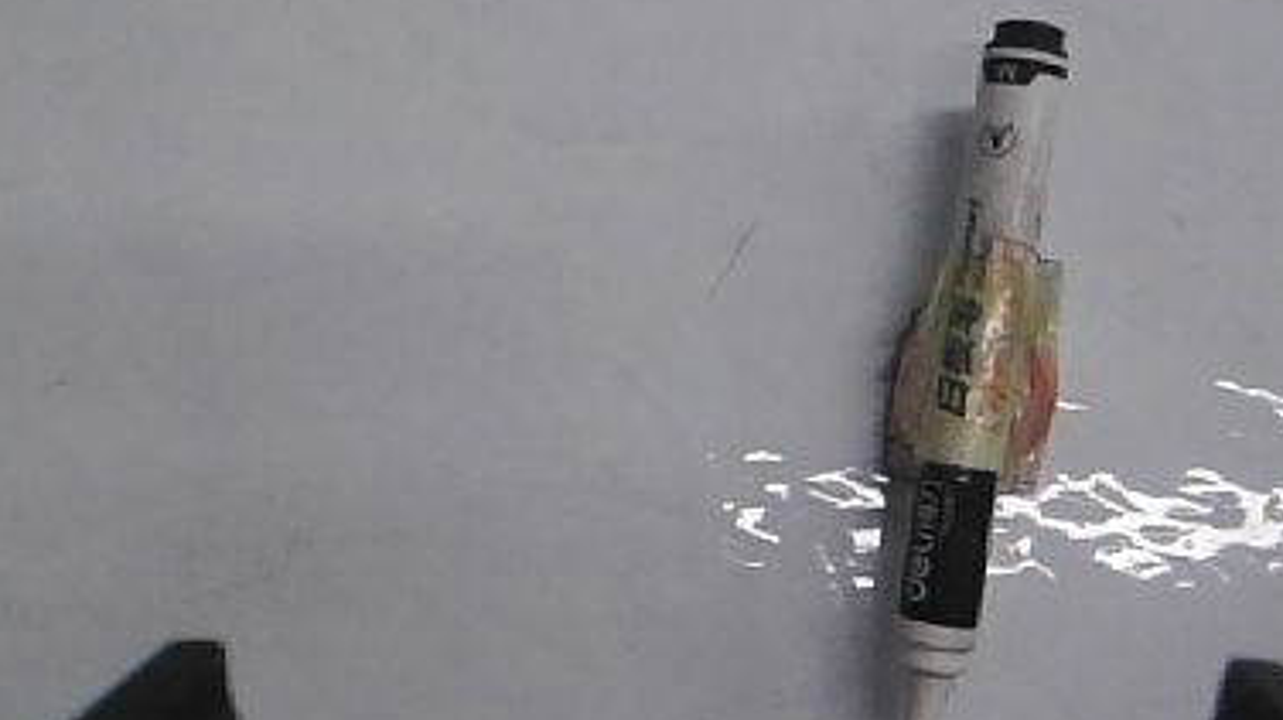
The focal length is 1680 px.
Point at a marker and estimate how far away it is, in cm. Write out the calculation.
Pixel: (967, 407)
Opposite edges: (919, 397), (1021, 410)
Span in the image = sqrt((1021 - 919)**2 + (410 - 397)**2) = 103 px
True span ~ 1.8 cm
Depth = focal length * true span / span in the image = 1680 * 1.8 / 103 = 29.4 cm
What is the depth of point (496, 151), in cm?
31.8
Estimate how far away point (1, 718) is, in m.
0.305
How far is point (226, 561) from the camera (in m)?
0.309
